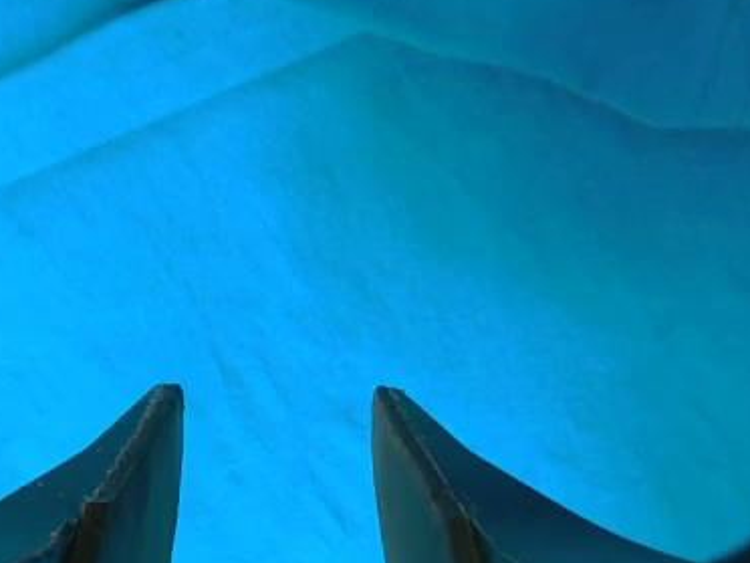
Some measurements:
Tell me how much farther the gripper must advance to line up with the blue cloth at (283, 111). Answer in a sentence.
The along-axis distance from the fingertips to the blue cloth at (283, 111) works out to 0.068 m.
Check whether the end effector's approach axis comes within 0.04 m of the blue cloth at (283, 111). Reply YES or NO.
YES.
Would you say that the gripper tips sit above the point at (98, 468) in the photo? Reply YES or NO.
YES.
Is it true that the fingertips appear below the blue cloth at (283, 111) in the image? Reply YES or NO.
YES.
